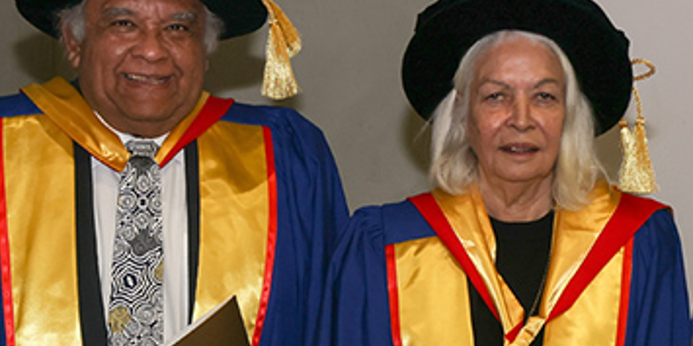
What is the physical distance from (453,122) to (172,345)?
78 cm

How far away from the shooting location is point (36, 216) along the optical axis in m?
2.91

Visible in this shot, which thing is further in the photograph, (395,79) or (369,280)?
(395,79)

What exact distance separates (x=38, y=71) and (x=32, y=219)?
87.2 inches

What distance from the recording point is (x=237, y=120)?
311 centimetres

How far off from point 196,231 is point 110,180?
0.23 m

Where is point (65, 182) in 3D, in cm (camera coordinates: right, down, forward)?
(-62, 2, 294)

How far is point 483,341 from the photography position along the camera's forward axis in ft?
8.70

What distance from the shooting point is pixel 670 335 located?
268cm

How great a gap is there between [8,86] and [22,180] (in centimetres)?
207

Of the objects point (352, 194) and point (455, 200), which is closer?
point (455, 200)

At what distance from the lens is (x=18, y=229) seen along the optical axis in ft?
9.49

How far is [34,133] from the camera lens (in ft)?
9.80

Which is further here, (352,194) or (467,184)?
(352,194)

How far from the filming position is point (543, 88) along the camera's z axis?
105 inches

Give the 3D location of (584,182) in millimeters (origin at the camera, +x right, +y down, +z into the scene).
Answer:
(486, 21, 2752)

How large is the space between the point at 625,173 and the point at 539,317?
43cm

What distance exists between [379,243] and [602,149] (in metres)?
1.60

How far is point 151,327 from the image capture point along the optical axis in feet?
9.40

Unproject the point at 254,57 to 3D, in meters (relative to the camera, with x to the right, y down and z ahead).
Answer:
(-0.32, -0.40, 4.72)

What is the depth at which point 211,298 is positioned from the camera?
9.50ft
